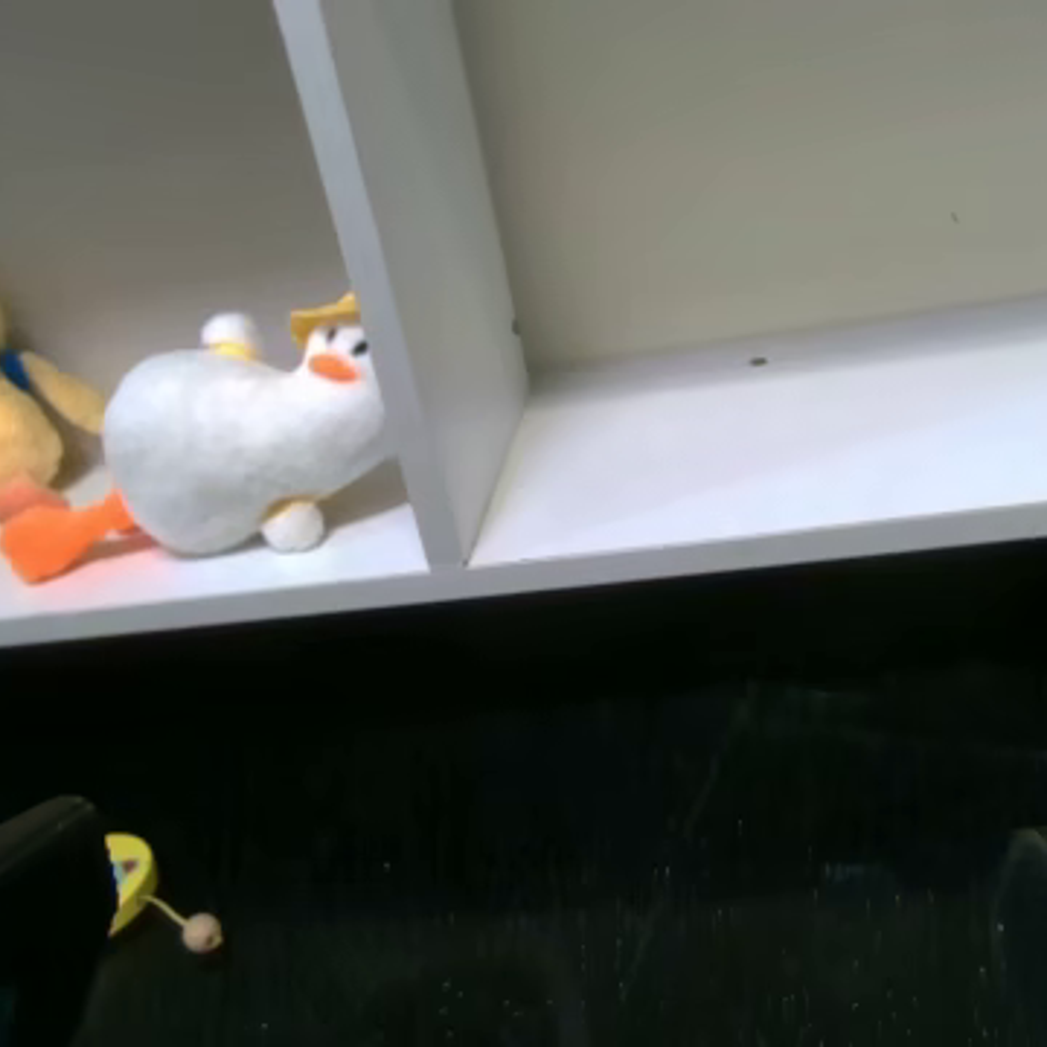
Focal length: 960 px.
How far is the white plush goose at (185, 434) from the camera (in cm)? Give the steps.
Actual size ~ 7.4 cm
Opposite edges: (171, 352), (205, 550)
Size in pixels = sqrt((205 - 171)**2 + (550 - 352)**2) = 201 px
Depth = focal length * actual size / size in pixels = 960 * 7.4 / 201 = 35.3 cm
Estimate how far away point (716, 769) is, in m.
0.340
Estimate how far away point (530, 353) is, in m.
0.492
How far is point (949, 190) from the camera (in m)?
0.447
